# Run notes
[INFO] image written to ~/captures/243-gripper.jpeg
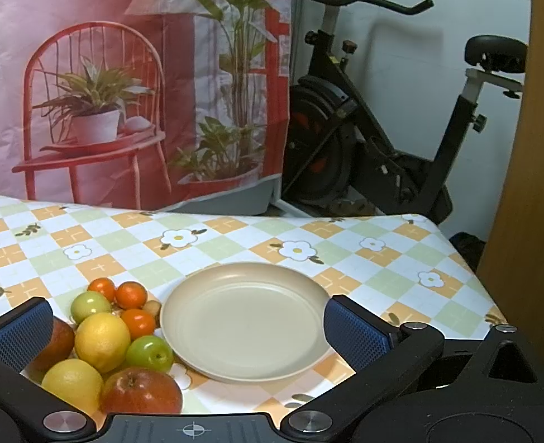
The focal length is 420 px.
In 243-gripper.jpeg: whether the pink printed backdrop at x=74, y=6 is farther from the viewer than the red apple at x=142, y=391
yes
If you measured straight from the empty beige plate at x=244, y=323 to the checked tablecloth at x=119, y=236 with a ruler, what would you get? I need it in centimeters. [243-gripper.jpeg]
27.3
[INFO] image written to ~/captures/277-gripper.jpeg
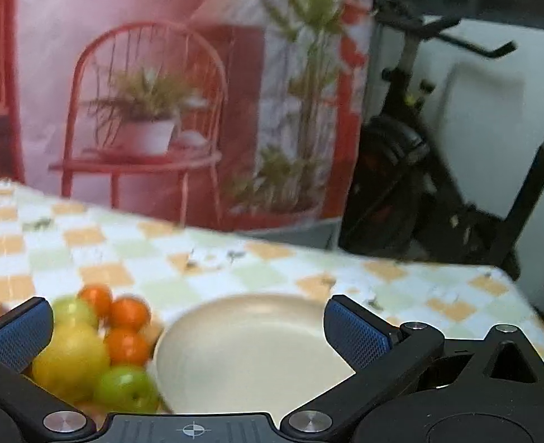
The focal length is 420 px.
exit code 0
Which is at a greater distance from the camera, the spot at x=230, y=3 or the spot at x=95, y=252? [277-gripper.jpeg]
spot at x=230, y=3
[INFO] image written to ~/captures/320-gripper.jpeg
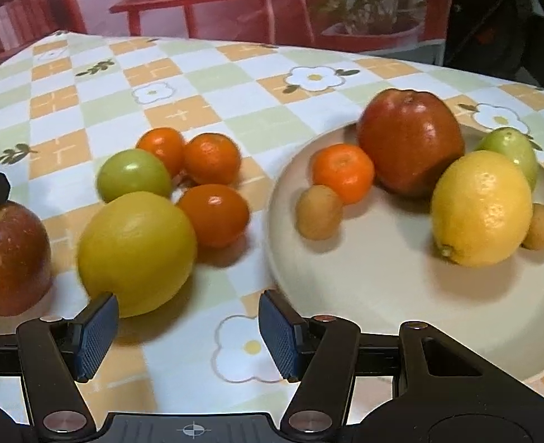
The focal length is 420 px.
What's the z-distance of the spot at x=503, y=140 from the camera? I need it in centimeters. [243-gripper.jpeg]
129.1
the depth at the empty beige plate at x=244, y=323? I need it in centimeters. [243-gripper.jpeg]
46.5
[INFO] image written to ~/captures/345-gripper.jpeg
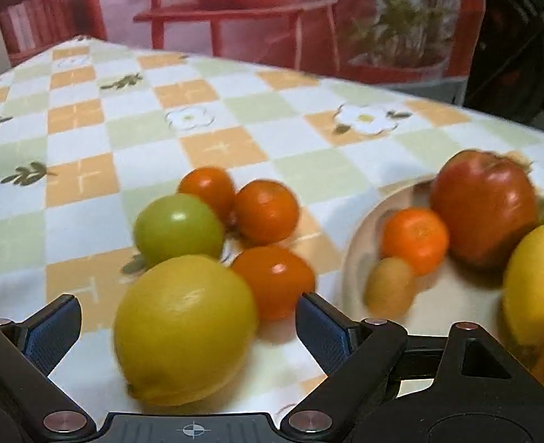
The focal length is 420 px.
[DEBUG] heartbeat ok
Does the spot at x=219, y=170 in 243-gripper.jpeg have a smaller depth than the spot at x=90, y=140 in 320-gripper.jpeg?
no
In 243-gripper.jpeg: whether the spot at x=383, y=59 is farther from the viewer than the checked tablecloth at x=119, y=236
yes
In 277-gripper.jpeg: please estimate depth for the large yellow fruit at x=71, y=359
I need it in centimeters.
25.4
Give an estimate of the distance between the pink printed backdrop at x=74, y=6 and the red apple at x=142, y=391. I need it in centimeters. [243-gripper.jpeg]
95.1
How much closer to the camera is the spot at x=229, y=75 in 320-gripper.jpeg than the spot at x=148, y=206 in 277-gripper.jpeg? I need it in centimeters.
68.1
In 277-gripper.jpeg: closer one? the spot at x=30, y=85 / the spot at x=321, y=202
spot at x=30, y=85
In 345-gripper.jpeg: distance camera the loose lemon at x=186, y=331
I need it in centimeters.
14.6
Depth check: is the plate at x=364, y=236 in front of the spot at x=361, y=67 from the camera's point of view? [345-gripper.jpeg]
yes
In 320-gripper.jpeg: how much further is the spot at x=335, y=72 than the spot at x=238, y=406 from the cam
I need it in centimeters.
22.2
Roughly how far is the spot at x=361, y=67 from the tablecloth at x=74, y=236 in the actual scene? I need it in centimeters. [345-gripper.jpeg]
94.9
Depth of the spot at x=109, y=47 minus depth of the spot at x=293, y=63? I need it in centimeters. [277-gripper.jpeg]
-29.0
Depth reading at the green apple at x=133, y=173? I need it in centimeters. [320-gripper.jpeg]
22.5
